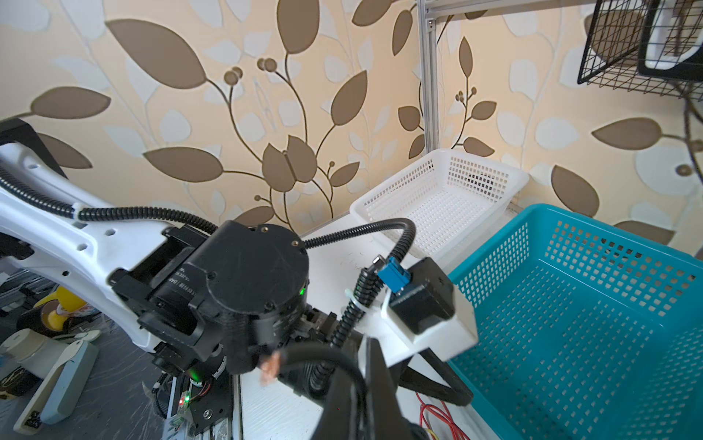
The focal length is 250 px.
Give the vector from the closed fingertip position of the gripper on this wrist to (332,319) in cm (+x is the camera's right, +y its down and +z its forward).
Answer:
(-2.2, 3.3, 11.3)

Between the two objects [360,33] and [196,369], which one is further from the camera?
[360,33]

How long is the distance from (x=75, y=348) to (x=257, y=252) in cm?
73.6

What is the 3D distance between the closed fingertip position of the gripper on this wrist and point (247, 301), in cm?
7.1

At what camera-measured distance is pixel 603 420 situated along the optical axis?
0.31 meters

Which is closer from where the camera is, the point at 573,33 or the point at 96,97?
the point at 573,33

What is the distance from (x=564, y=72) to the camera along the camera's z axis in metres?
0.44

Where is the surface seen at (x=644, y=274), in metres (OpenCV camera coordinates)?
(0.430, 0.087, 0.372)

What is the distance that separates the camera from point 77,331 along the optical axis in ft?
2.06

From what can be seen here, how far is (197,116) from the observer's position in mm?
551

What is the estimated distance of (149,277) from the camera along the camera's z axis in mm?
189

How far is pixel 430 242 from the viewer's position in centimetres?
59.2

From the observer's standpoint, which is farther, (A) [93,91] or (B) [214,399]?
(A) [93,91]

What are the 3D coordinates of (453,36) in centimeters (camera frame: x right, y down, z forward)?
(23.4, -41.8, 62.2)

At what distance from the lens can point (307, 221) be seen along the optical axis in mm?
798

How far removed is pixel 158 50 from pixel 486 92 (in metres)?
0.71

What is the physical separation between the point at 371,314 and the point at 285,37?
607 mm

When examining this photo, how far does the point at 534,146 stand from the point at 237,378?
2.478 ft

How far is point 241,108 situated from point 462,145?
0.61m

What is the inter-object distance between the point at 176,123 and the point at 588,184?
2.824ft

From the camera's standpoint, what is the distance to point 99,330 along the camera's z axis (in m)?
0.62

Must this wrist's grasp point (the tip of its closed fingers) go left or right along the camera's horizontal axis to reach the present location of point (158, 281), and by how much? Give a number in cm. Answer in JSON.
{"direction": "left", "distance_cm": 15.3}

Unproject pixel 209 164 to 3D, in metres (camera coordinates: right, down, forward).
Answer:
(-0.369, -0.112, 0.605)

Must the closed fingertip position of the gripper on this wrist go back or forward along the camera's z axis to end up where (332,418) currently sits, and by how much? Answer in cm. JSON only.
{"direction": "back", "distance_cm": 3.3}

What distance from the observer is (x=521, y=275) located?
480mm

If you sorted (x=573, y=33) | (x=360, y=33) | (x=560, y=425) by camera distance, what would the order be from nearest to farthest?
1. (x=560, y=425)
2. (x=573, y=33)
3. (x=360, y=33)

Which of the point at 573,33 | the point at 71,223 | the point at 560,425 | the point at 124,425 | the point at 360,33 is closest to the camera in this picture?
the point at 71,223
